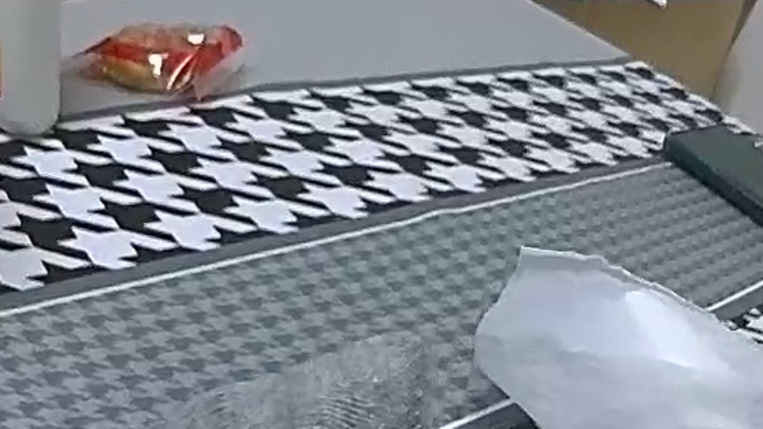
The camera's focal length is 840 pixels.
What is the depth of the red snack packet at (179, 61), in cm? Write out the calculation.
Physical size: about 8.0 cm
Edge pixels: (84, 61), (234, 61)
Apparent size = 234 - 84 = 150 px
Distance from the camera = focal length * physical size / apparent size = 840 * 8.0 / 150 = 44.8 cm
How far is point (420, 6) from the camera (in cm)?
62.4
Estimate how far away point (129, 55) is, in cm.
42.3
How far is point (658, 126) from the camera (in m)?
0.52
